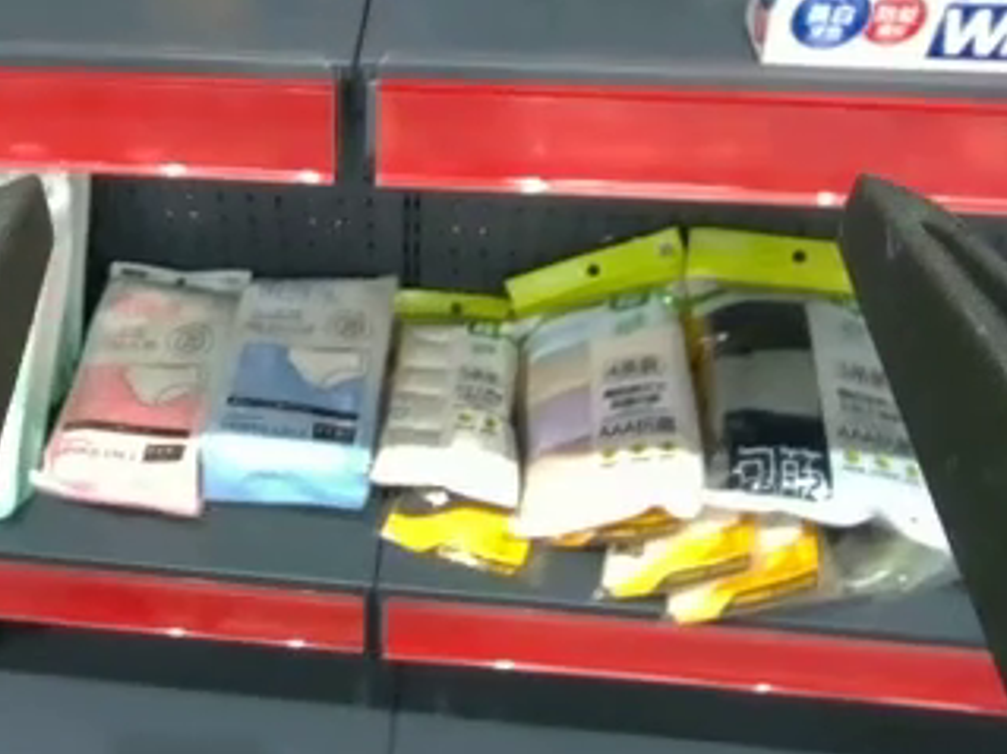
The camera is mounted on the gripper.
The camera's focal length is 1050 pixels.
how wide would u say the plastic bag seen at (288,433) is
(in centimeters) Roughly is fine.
11 cm
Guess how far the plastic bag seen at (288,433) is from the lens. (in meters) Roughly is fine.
0.71 m
